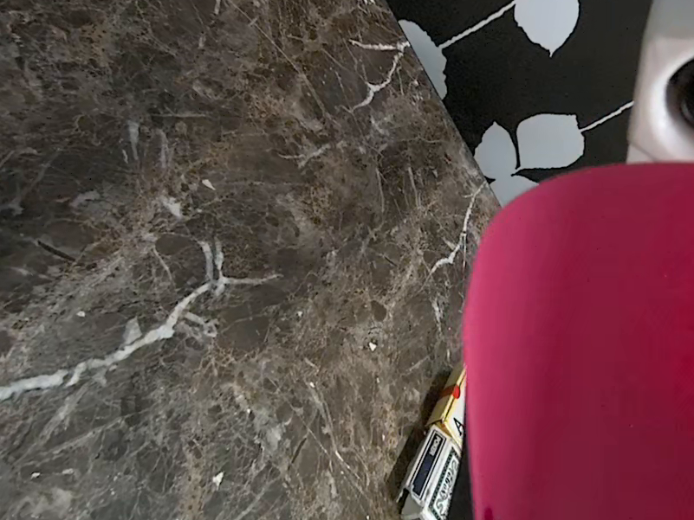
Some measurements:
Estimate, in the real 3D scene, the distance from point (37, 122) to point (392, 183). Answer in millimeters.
279
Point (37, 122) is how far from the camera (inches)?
13.1
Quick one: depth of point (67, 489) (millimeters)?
287
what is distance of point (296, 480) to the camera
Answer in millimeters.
363
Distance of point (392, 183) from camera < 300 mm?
No.
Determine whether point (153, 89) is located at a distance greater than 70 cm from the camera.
No.
